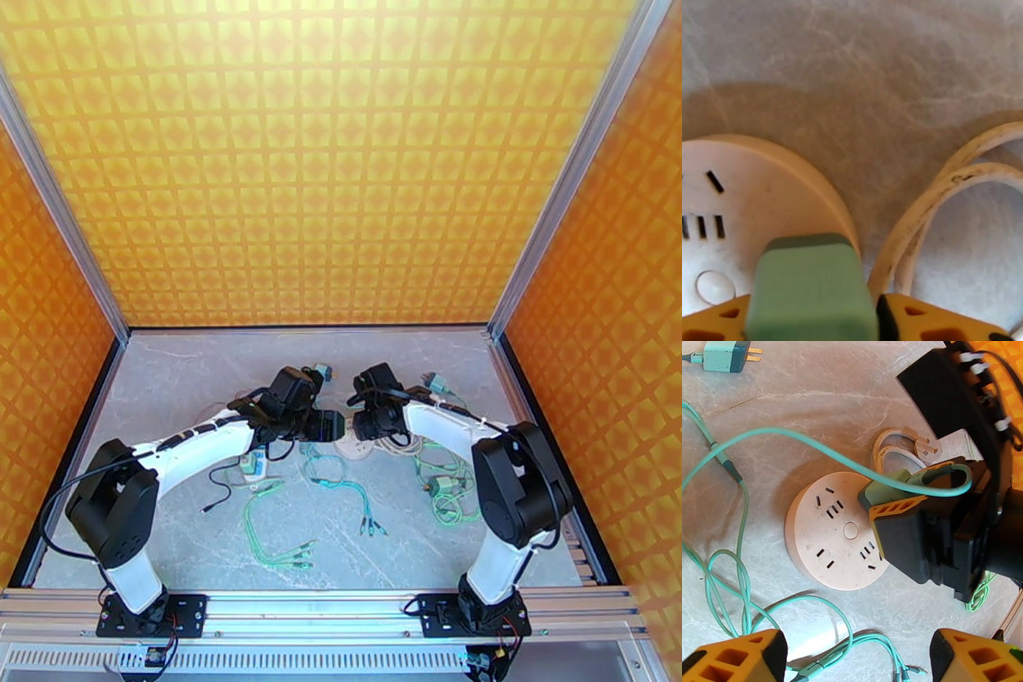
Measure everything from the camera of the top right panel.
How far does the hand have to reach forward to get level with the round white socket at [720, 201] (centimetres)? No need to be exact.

2

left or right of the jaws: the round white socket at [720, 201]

left

